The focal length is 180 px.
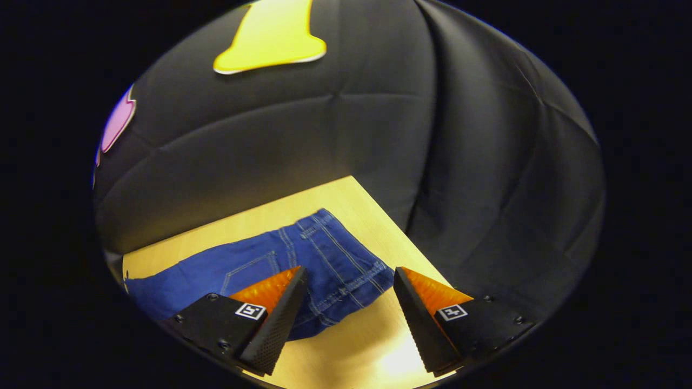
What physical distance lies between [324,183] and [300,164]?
0.091 metres

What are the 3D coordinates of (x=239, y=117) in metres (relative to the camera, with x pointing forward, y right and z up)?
(0.154, -0.127, 0.108)

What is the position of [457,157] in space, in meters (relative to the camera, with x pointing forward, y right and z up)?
(0.387, 0.293, 0.125)

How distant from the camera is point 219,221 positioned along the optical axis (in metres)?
0.279

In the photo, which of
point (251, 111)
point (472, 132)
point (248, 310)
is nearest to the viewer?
point (248, 310)

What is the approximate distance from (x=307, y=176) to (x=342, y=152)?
0.240 feet

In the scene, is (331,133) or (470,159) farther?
(470,159)

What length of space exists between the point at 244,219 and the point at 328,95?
10.85 inches

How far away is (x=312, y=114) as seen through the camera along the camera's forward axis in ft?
0.644

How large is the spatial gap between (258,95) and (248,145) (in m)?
0.075

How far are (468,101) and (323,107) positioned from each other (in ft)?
1.115

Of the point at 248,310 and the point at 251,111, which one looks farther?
the point at 251,111

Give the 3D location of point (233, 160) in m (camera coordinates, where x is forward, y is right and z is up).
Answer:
(0.192, -0.153, 0.058)

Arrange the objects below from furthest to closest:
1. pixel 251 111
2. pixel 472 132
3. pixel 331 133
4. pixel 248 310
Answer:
pixel 472 132 > pixel 331 133 > pixel 251 111 > pixel 248 310

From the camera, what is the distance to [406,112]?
0.837 feet

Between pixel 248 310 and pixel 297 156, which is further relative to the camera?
pixel 297 156

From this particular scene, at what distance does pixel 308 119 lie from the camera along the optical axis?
0.657 ft

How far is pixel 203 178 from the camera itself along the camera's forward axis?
0.182 metres

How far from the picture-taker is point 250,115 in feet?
0.523

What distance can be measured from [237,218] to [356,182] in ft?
0.822

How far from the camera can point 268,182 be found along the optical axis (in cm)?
25.2

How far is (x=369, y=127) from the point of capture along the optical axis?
0.823 feet

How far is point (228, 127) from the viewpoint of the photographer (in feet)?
0.510
